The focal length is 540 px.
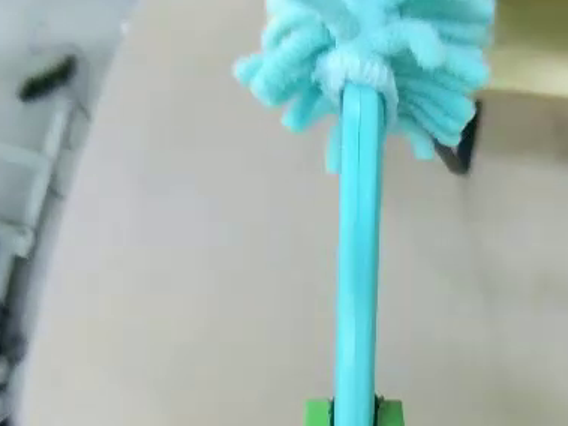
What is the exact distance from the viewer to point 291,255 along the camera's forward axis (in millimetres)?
437

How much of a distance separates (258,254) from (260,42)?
7.76 inches

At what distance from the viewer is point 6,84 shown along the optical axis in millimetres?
2328

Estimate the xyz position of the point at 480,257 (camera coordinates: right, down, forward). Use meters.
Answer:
(0.138, 0.030, 0.367)

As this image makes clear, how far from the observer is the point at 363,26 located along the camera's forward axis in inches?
5.30

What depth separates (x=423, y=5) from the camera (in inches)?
5.39

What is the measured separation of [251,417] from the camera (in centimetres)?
42.6

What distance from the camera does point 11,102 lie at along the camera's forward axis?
226.8 centimetres

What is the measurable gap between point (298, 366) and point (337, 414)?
11.84 inches

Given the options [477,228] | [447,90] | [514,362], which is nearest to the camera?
[447,90]

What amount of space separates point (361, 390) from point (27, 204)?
7.104 ft

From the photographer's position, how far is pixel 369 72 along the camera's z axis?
0.131 metres

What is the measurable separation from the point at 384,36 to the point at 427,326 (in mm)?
284

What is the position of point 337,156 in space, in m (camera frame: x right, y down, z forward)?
(0.013, -0.014, 0.137)

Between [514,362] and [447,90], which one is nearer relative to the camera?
[447,90]

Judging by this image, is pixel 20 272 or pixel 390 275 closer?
pixel 390 275

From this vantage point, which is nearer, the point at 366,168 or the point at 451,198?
the point at 366,168

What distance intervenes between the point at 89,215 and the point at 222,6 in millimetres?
254

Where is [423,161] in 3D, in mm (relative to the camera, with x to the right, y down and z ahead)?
(104, -40, 400)

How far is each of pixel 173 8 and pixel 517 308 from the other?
0.456m

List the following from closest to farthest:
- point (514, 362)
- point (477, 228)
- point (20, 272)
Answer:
point (514, 362)
point (477, 228)
point (20, 272)

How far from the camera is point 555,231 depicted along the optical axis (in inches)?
13.61

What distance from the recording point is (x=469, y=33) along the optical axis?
13.9cm
